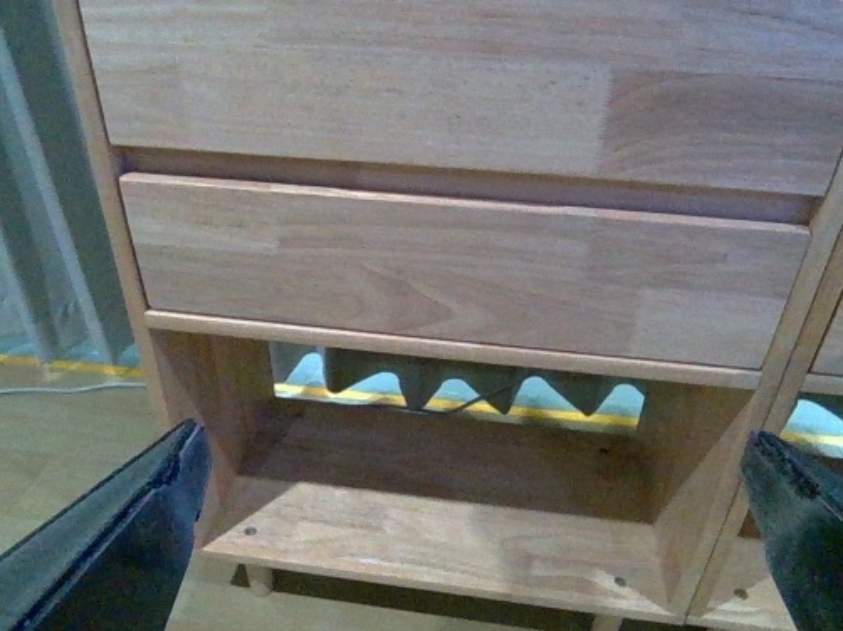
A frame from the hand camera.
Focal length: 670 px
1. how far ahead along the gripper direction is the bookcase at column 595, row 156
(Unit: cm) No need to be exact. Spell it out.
thirty-nine centimetres
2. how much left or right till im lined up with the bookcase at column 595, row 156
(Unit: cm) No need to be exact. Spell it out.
right by twelve centimetres
